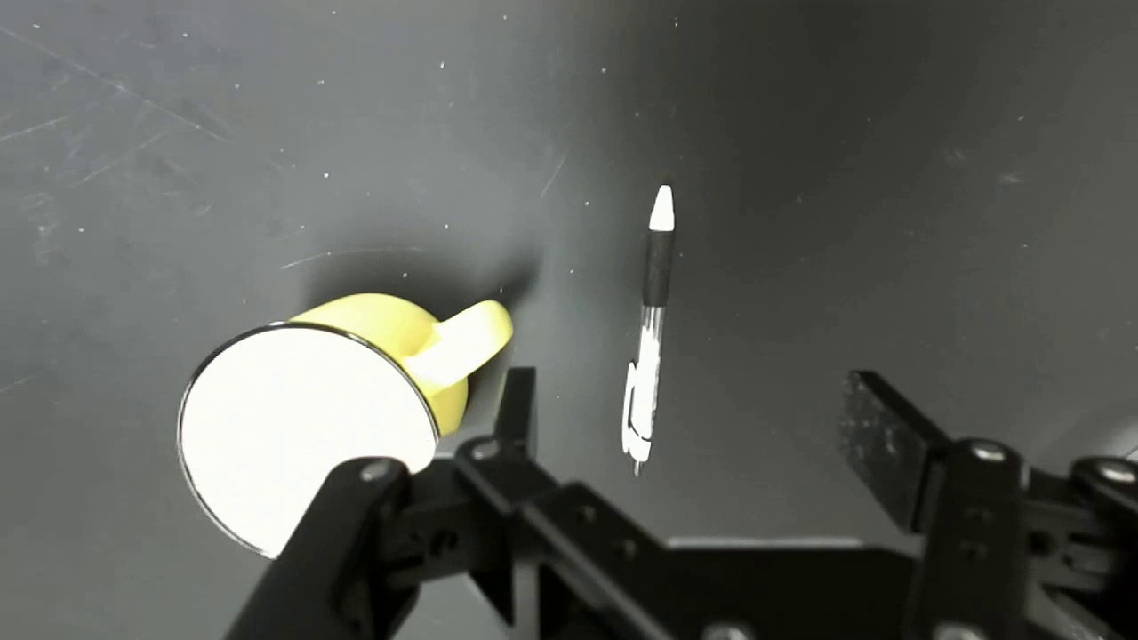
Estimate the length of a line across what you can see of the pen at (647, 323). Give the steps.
Physical size ≈ 13.6 cm
Endpoints: (633, 461), (663, 185)
Size in pixels = √((663 - 633)² + (461 - 185)²) = 278 px
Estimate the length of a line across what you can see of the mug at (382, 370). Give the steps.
Physical size ≈ 13.1 cm
Endpoints: (190, 485), (497, 302)
Size in pixels = √((497 - 190)² + (485 - 302)²) = 357 px
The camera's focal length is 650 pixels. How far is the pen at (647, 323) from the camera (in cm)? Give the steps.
Distance = focal length × physical size / size in pixels = 650 × 13.6 / 278 = 31.8 cm
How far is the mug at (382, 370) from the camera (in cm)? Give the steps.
Distance = focal length × physical size / size in pixels = 650 × 13.1 / 357 = 23.9 cm
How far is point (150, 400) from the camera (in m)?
0.326
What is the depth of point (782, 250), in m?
0.299
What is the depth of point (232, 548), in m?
0.347
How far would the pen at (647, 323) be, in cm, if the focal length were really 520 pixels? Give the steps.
Distance = focal length × physical size / size in pixels = 520 × 13.6 / 278 = 25.4 cm
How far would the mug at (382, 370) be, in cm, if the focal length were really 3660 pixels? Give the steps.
Distance = focal length × physical size / size in pixels = 3660 × 13.1 / 357 = 134.3 cm
